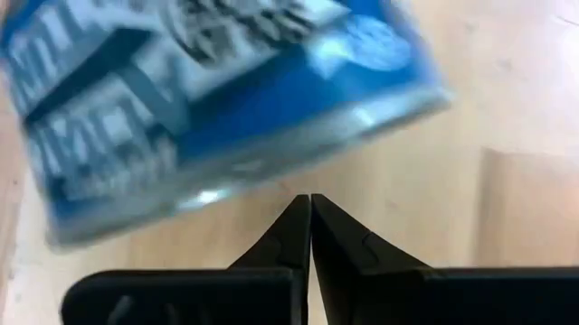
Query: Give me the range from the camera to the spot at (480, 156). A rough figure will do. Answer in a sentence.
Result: That's 116 millimetres.
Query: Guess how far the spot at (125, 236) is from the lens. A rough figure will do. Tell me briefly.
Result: 113 millimetres.
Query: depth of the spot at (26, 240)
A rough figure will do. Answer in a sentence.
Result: That's 112 millimetres.
